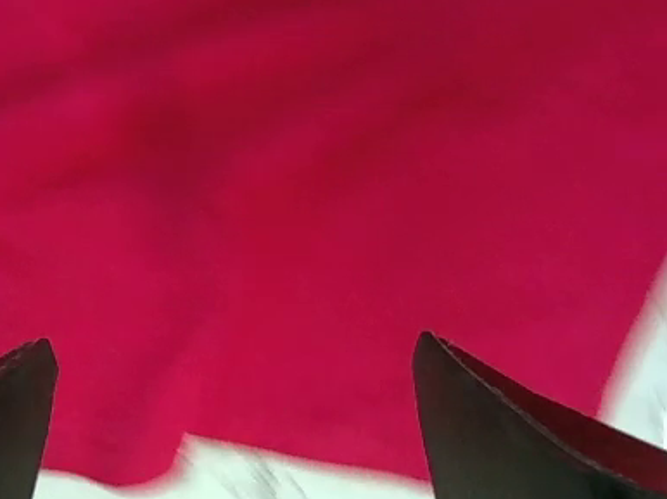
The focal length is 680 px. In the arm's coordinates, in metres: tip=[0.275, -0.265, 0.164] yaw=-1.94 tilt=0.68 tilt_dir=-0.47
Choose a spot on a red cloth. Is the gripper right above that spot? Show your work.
Red cloth: at (225, 123)
Where the gripper would land: (205, 244)
Offset right in the picture ≈ 0.009 m
Offset up in the picture ≈ 0.052 m
Picture right, in the arm's axes = (cos(yaw), sin(yaw)) = (cos(-1.94), sin(-1.94)) = (-0.361, -0.933)
Picture up, in the arm's axes = (-sin(yaw), cos(yaw)) = (0.933, -0.361)
Move = offset right × picture right + offset up × picture up = 0.009 × (-0.361, -0.933) + 0.052 × (0.933, -0.361) = (0.045, -0.027) m
New position = tip + move = (0.275, -0.265) + (0.045, -0.027) = (0.320, -0.292) m
Length of the move = √(0.045² + (-0.027)²) = 0.052 m
Lined up (within 0.02 m)? 0.052 ≥ 0.02, so no
